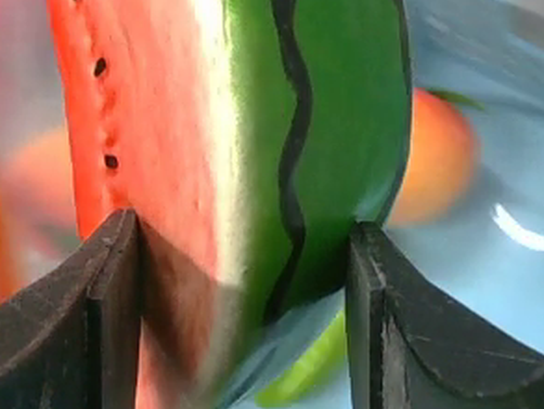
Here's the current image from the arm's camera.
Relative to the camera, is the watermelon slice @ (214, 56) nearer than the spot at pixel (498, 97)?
Yep
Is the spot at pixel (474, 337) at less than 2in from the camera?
Nope
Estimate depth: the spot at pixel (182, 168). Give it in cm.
Approx. 11.9cm
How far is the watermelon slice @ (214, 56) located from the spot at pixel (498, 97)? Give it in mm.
Approx. 322mm
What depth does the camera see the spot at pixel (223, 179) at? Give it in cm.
Approx. 11.1cm
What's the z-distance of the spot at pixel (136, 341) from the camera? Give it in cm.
Approx. 10.0cm
